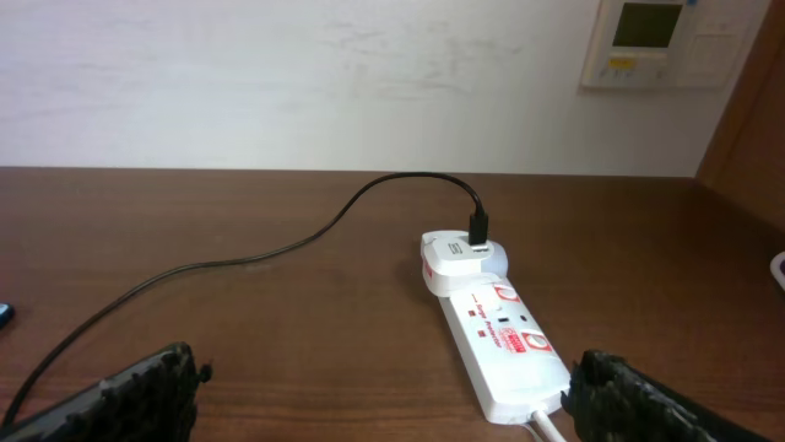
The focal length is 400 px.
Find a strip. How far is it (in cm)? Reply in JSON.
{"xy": [502, 344], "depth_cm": 29.3}
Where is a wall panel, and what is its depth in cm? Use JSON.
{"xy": [649, 41], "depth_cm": 54.7}
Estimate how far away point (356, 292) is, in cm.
37.5
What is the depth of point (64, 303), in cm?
34.7
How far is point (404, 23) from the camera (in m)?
0.527
